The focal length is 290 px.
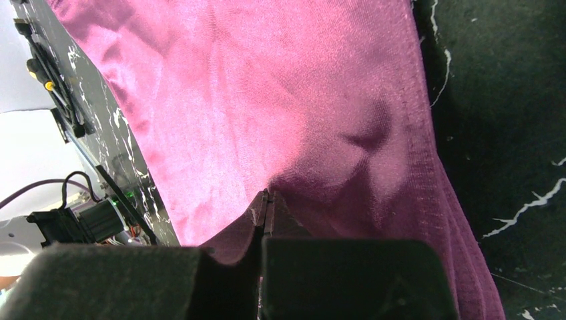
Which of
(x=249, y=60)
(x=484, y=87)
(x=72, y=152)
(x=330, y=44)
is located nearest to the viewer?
(x=484, y=87)

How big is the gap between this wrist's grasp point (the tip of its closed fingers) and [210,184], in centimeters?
6.8

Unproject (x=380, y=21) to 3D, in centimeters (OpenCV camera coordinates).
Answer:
(2.7, -3.9, 7.9)

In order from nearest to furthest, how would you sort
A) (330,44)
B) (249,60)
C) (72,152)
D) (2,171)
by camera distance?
1. (330,44)
2. (249,60)
3. (2,171)
4. (72,152)

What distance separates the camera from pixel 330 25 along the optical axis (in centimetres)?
9.0

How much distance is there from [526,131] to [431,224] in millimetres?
38

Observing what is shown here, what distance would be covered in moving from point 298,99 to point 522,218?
8.0 centimetres

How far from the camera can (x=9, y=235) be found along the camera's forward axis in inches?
14.24

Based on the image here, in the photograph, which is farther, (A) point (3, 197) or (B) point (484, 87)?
(A) point (3, 197)

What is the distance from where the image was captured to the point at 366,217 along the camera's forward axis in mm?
111

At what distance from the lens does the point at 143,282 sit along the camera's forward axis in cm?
3.0

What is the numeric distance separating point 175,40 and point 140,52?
54mm

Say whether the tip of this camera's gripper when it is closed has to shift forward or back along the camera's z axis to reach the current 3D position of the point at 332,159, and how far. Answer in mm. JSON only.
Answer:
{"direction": "back", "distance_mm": 37}

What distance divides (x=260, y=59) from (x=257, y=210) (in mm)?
61

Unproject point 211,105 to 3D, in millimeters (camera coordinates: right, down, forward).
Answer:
(-40, -32, 159)

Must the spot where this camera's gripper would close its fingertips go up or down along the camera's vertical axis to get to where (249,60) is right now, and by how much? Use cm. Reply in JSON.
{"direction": "up", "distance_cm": 6.1}

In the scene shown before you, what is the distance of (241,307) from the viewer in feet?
0.19

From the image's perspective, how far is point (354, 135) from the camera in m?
0.10

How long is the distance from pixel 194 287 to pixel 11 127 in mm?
747

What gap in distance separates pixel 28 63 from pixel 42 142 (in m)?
0.23

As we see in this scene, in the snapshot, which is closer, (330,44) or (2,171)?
(330,44)

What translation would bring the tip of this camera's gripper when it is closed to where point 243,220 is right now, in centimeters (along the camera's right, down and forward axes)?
(-0.6, 0.2, -4.9)

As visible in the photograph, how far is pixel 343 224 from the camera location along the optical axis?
0.404 feet

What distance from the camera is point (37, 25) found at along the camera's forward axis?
15.28 inches

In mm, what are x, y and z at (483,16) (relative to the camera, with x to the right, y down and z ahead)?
(46, -34, 65)

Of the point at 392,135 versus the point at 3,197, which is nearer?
the point at 392,135

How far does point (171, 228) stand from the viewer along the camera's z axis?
1.129ft
